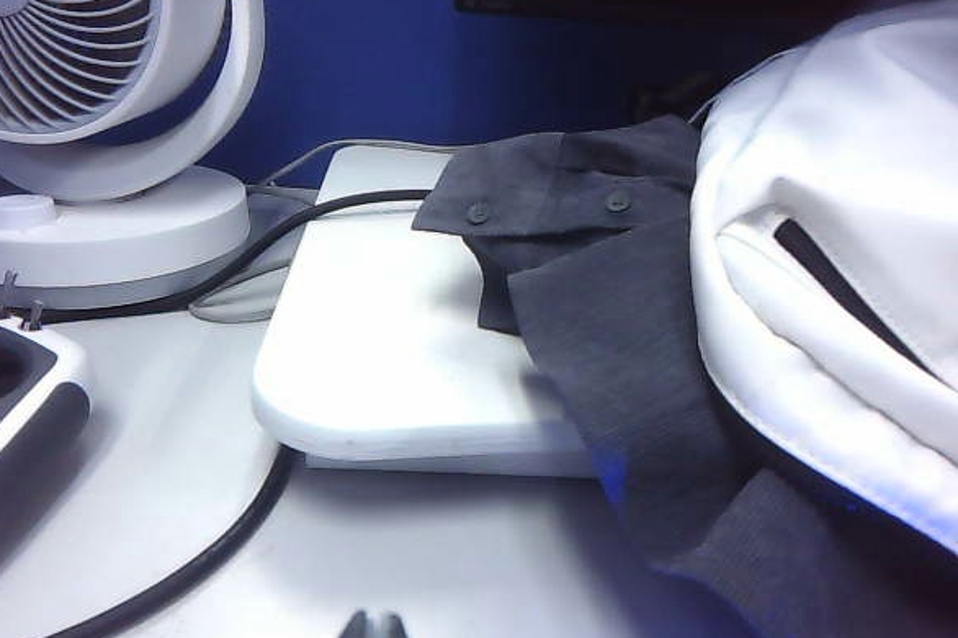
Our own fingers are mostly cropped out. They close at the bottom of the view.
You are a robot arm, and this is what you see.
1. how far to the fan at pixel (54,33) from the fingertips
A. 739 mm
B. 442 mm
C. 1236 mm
B. 442 mm
